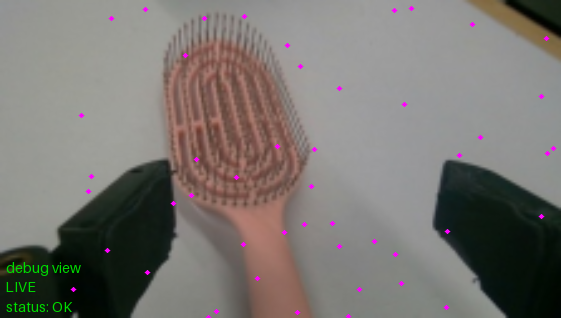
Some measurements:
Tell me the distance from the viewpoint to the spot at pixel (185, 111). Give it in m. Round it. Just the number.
0.18
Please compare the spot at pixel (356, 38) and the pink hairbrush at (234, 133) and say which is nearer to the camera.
pink hairbrush at (234, 133)
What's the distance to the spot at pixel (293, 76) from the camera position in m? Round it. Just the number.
0.23
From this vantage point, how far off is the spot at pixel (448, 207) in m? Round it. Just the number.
0.09
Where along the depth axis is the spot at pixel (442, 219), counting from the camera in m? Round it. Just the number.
0.09
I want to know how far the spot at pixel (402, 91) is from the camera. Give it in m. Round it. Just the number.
0.24
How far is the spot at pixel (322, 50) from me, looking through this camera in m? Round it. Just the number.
0.25
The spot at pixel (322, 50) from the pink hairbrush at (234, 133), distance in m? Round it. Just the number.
0.12
